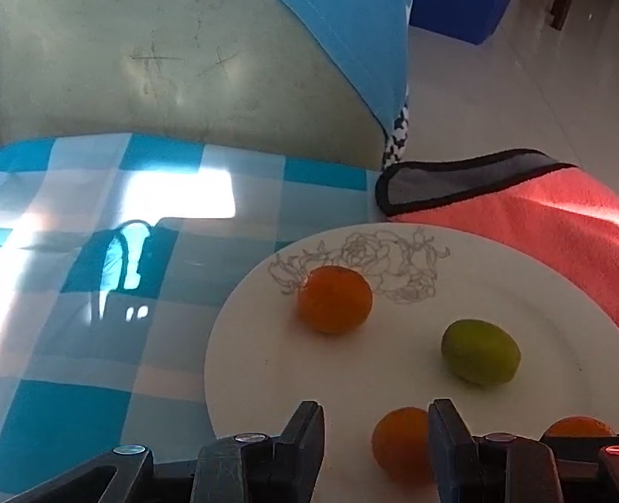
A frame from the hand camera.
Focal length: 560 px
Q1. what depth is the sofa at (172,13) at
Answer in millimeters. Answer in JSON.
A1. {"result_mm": 329}

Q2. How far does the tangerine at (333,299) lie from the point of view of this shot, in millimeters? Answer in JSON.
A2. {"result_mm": 247}

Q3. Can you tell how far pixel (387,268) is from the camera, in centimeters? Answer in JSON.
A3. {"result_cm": 29.4}

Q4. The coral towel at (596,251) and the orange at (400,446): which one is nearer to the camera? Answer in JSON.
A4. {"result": "orange"}

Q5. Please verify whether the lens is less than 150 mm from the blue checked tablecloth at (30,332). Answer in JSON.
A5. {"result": false}

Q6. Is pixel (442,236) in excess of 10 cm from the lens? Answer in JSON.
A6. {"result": true}

